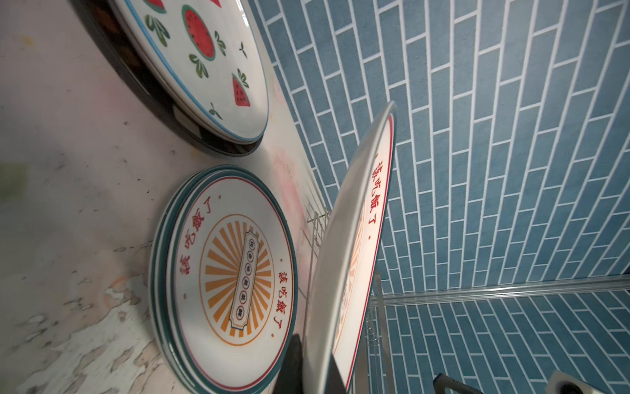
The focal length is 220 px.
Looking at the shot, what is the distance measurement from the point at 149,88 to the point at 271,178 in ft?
0.70

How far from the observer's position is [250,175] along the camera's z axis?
24.0 centimetres

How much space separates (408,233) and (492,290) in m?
0.42

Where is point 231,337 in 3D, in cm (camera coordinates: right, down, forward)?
(-6.0, 9.1, 17.6)

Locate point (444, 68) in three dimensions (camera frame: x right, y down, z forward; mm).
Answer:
(276, -274, 441)

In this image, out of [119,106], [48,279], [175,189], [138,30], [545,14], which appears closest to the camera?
[48,279]

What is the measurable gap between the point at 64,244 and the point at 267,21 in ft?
1.60

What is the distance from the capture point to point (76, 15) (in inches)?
5.67

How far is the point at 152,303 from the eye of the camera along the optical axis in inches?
5.15

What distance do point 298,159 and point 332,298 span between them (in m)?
0.46

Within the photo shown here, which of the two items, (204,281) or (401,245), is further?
(401,245)

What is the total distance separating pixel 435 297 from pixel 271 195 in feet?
2.90

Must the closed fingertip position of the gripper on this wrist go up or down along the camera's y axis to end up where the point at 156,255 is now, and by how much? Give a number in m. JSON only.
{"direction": "up", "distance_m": 0.028}

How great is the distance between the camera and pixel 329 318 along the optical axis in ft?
0.21

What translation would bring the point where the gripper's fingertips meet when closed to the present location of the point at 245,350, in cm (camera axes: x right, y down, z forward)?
(-5.1, 5.5, 9.3)

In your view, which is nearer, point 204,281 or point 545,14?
point 204,281

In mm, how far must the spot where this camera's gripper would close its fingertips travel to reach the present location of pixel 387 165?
116

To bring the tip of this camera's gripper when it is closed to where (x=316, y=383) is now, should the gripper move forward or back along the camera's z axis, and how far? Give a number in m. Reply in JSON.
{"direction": "back", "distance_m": 0.030}

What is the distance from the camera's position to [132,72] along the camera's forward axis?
5.60 inches

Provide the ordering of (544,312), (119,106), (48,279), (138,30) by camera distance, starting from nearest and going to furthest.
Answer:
(48,279) → (138,30) → (119,106) → (544,312)

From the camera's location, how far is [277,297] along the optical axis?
0.825ft

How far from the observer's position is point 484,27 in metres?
0.40

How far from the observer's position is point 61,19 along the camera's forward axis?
13.6 cm

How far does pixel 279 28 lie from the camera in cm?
43.7

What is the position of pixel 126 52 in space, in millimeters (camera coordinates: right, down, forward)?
(-120, -102, 147)

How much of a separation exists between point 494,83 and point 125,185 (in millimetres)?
625
